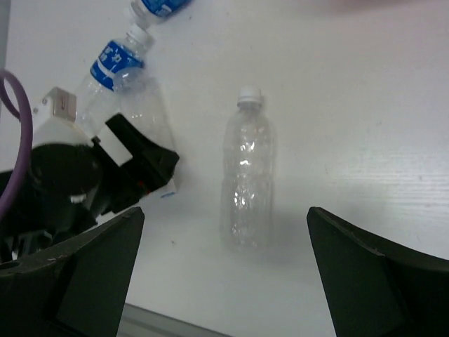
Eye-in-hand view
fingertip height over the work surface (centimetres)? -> Roughly 23.2 centimetres.
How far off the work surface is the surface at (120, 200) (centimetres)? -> Roughly 11.4 centimetres.
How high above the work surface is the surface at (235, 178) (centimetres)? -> Roughly 0.0 centimetres.
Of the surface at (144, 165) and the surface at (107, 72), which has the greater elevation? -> The surface at (144, 165).
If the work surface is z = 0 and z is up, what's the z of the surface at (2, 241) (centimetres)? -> Roughly 24.2 centimetres.
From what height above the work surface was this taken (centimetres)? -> Roughly 36.6 centimetres.
